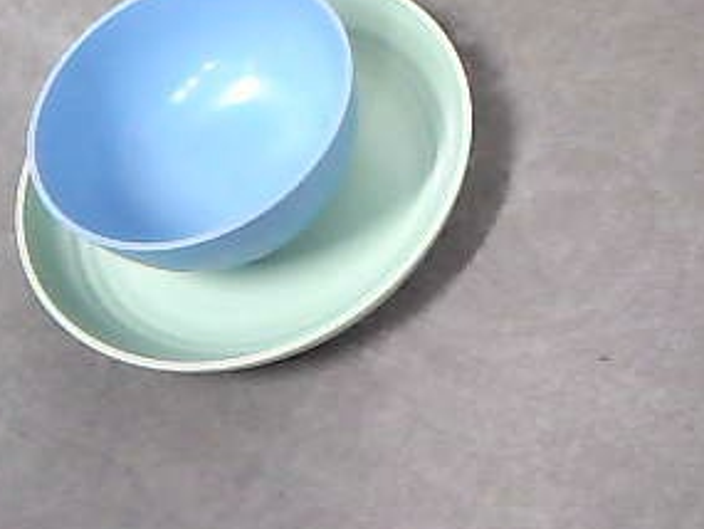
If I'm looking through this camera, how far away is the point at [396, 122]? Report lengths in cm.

47.3 cm

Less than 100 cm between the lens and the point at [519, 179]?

yes

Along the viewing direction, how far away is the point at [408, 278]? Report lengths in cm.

44.5 cm

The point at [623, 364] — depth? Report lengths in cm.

39.9 cm

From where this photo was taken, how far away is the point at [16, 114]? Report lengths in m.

0.559 m

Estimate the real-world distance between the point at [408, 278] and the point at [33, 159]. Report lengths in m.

0.154 m

